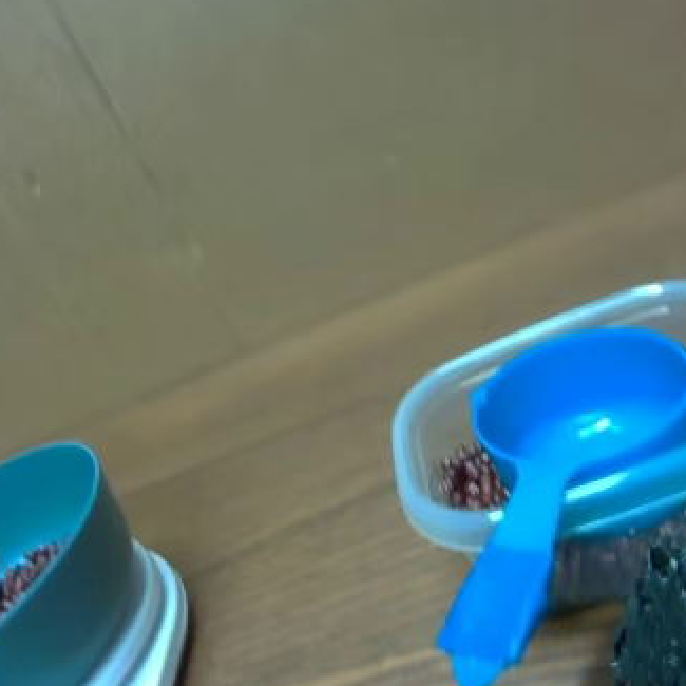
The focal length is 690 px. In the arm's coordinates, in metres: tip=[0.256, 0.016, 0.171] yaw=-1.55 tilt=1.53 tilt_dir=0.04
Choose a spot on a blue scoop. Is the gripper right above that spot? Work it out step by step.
Blue scoop: at (589, 404)
Going straight down, the gripper lands: below the picture
Offset right in the picture ≈ 0.073 m
Offset up in the picture ≈ 0.195 m
Picture right, in the arm's axes = (cos(yaw), sin(yaw)) = (cos(-1.55), sin(-1.55)) = (0.021, -1.000)
Picture up, in the arm's axes = (-sin(yaw), cos(yaw)) = (1.000, 0.021)
Move = offset right × picture right + offset up × picture up = 0.073 × (0.021, -1.000) + 0.195 × (1.000, 0.021) = (0.197, -0.069) m
Target = tip + move = (0.256, 0.016) + (0.197, -0.069) = (0.453, -0.053) m
Distance to move = √(0.197² + (-0.069)²) = 0.209 m
Lined up (within 0.02 m)? 0.209 ≥ 0.02, so no
